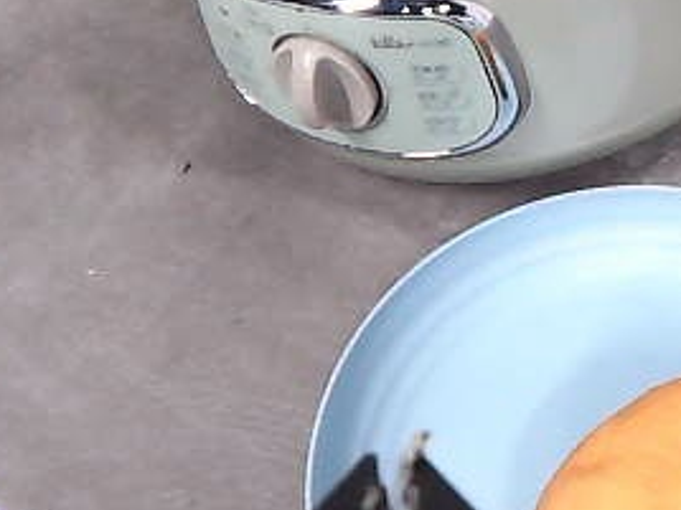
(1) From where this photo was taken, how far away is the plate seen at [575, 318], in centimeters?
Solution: Approximately 39.4 cm
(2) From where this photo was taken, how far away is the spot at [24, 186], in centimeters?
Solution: Approximately 51.5 cm
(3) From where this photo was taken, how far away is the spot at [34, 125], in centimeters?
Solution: Approximately 53.5 cm
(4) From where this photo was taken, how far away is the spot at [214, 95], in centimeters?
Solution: Approximately 51.2 cm
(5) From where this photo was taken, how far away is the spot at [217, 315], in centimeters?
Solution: Approximately 44.7 cm
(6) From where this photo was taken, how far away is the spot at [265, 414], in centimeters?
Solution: Approximately 41.6 cm
